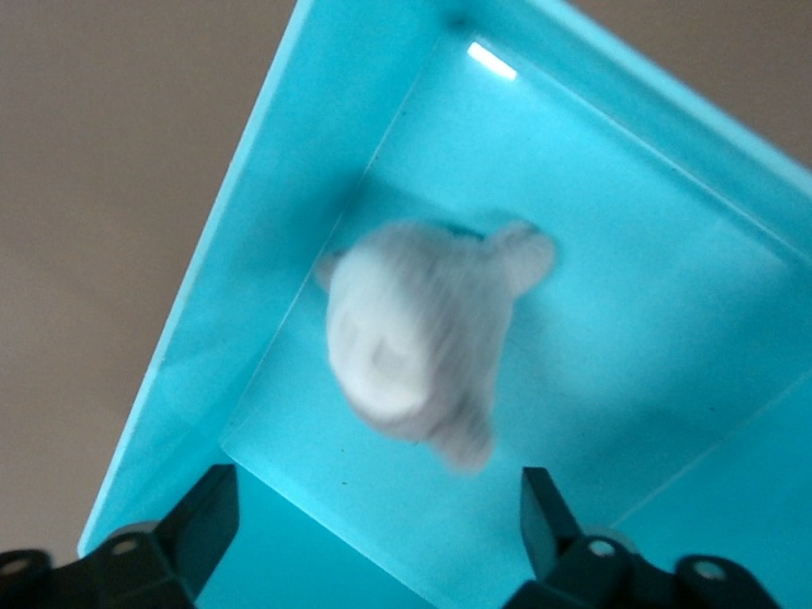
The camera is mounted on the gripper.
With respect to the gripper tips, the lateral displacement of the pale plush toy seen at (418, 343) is 0.013 metres to the right.
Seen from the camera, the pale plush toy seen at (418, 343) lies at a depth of 0.173 metres.
